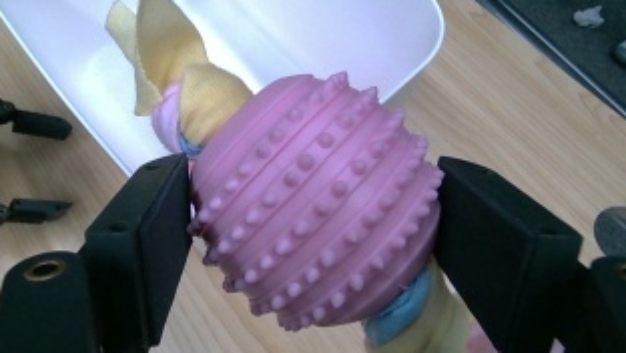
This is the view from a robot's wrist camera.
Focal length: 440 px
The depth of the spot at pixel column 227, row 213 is 8 centimeters.
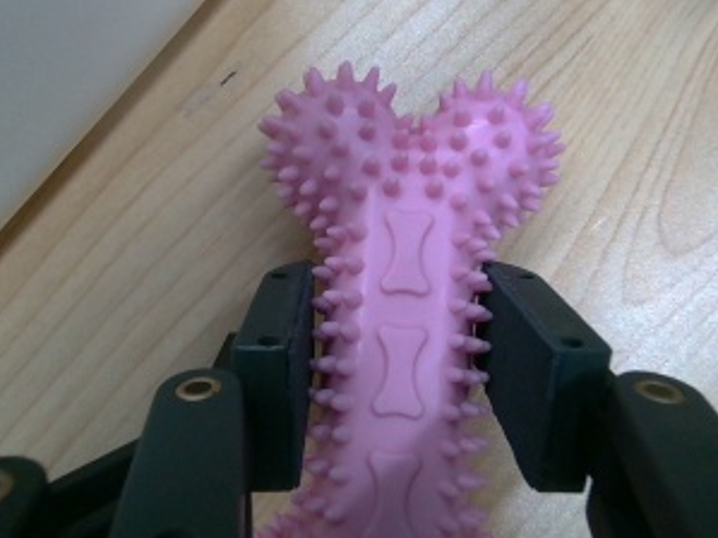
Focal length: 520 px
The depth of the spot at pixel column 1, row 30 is 8 centimeters.
